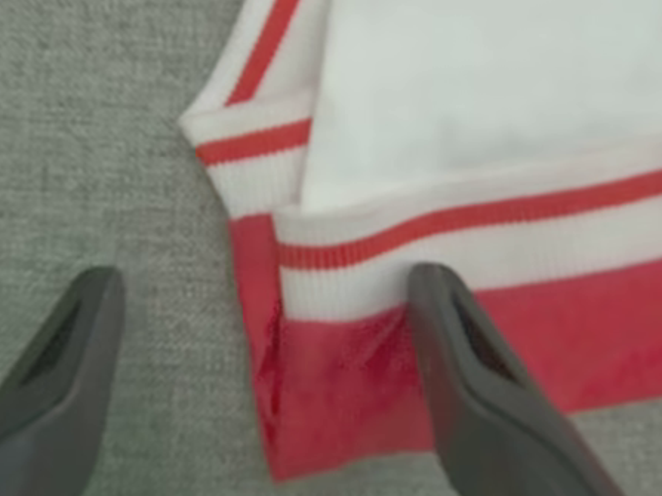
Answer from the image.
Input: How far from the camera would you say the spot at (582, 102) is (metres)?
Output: That's 0.117 metres.
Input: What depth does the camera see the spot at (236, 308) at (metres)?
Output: Estimated at 0.110 metres.
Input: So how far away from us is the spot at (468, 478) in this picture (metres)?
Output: The depth is 0.085 metres.
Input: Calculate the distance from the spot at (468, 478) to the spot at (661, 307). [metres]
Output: Close to 0.051 metres.
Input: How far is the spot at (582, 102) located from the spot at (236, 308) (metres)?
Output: It's about 0.062 metres.
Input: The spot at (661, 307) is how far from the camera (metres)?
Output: I'd say 0.118 metres.
